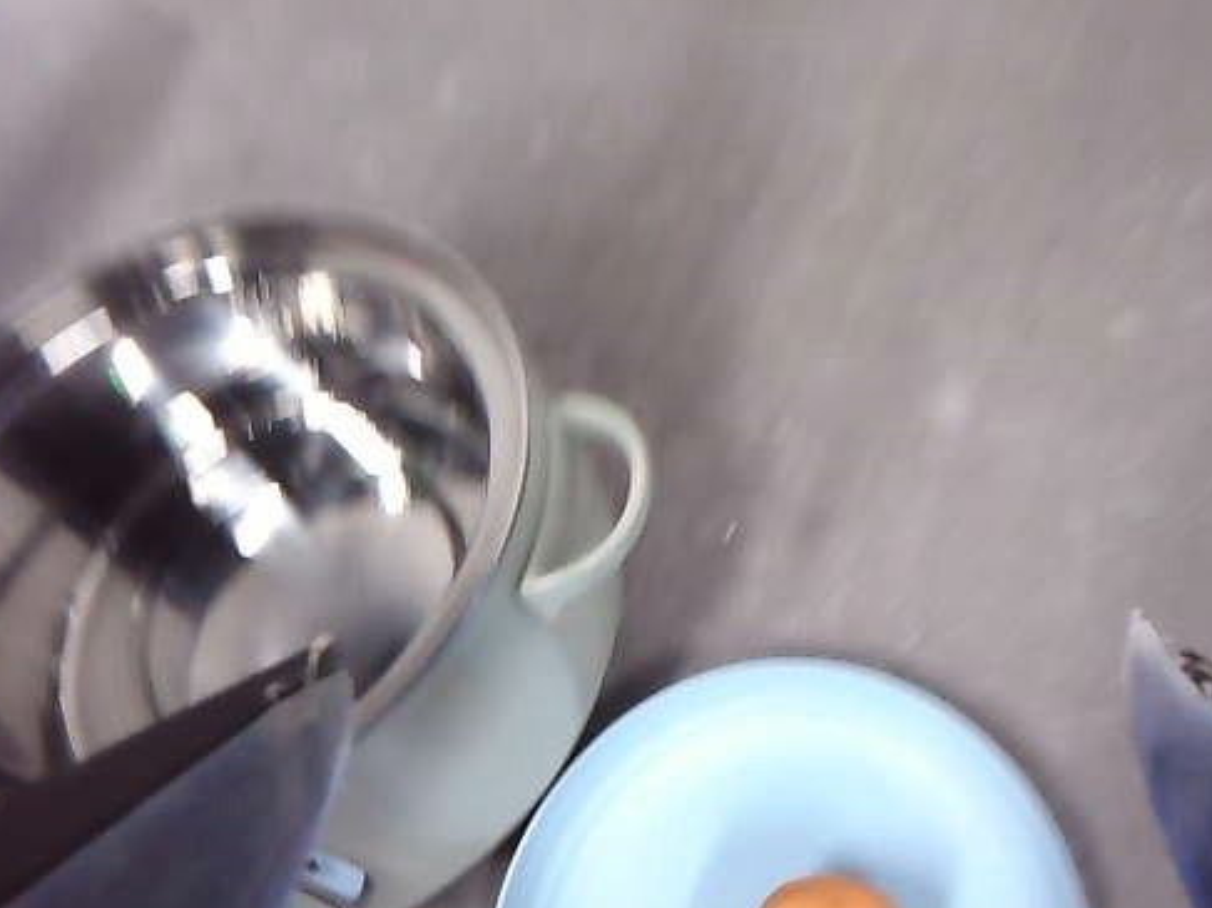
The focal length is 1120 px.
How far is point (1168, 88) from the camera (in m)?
0.580
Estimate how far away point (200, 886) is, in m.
0.092
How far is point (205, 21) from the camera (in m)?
0.737
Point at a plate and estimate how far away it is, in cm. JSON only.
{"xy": [772, 769], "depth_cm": 41.9}
